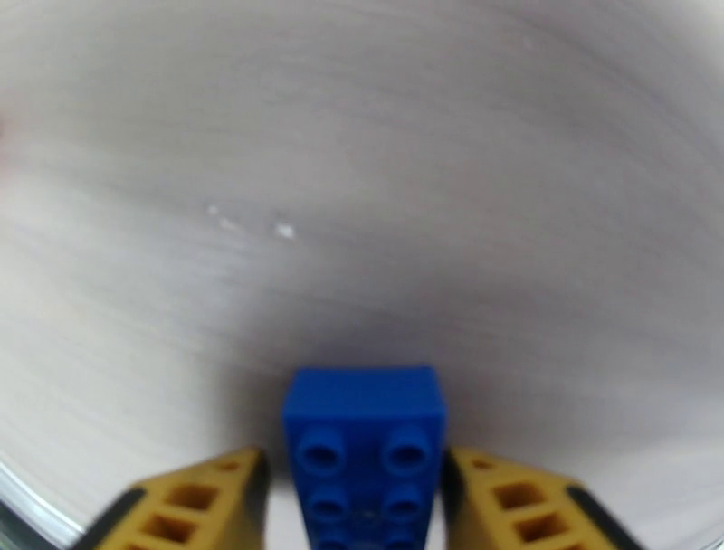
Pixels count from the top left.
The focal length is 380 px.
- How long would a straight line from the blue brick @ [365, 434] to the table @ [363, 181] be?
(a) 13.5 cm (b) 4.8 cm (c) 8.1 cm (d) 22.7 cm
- b
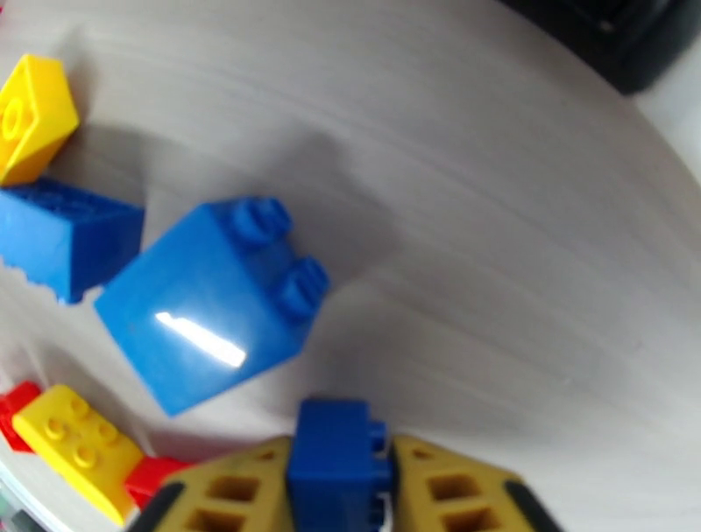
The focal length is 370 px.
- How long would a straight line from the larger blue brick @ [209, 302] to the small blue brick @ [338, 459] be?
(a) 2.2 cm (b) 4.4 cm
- b
